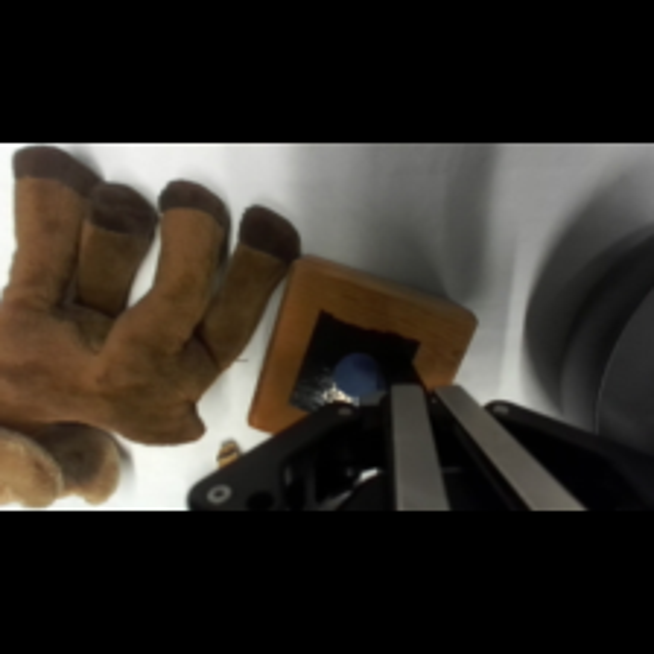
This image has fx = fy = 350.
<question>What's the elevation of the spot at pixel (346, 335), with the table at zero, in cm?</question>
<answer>3.9 cm</answer>
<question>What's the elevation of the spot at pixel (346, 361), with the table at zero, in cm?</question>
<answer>3.8 cm</answer>
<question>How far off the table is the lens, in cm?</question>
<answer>20.0 cm</answer>
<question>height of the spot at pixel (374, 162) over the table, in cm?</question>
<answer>0.0 cm</answer>
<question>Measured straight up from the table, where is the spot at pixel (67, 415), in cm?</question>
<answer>5.4 cm</answer>
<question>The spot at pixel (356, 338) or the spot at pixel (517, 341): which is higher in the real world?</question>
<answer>the spot at pixel (356, 338)</answer>
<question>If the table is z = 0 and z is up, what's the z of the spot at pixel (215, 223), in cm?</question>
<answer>2.1 cm</answer>
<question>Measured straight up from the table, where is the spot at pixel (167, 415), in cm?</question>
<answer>5.6 cm</answer>
